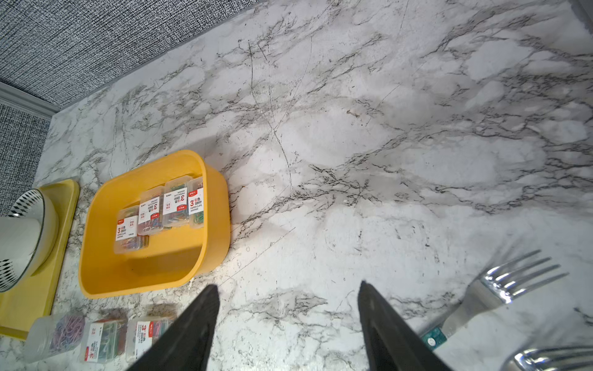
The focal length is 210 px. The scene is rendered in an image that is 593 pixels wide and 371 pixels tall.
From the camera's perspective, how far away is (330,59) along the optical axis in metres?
0.317

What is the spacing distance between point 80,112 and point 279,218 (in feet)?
2.278

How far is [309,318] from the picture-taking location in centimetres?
24.1

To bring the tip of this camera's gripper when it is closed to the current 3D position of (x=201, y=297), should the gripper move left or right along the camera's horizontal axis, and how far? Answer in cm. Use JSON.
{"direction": "left", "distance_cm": 3.6}

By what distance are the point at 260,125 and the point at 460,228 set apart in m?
0.284

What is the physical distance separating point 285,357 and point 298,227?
0.454 ft

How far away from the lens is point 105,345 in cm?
31.5

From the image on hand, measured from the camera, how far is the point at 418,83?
26.0 centimetres

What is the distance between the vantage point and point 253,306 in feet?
0.878

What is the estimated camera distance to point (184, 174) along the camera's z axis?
1.097 ft

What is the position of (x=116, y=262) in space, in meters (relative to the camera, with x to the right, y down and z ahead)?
(-0.289, 0.130, 0.348)

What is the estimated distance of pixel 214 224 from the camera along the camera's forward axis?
0.259 m

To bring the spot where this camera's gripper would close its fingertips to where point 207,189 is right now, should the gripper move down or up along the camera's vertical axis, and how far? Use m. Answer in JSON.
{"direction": "up", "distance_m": 0.040}

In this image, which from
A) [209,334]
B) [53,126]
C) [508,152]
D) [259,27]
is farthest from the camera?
[53,126]

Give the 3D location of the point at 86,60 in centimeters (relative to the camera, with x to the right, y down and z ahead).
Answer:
(-50.3, -27.6, 51.5)

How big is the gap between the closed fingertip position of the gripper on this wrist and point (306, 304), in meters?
0.175

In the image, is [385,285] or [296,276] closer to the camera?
[385,285]

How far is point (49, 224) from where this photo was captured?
444 mm

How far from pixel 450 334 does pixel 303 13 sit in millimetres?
452

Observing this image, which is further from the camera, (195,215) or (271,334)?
(195,215)

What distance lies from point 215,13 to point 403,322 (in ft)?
1.824

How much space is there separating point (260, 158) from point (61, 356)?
49.4 cm

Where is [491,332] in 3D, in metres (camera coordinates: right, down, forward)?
(0.180, 0.126, 0.184)

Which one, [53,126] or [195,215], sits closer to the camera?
[195,215]

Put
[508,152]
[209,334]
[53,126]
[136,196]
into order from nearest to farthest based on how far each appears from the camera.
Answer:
[209,334] < [508,152] < [136,196] < [53,126]

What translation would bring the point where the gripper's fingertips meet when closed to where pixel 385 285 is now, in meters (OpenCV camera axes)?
(0.102, 0.054, 0.126)

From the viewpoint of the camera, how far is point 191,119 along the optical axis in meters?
0.402
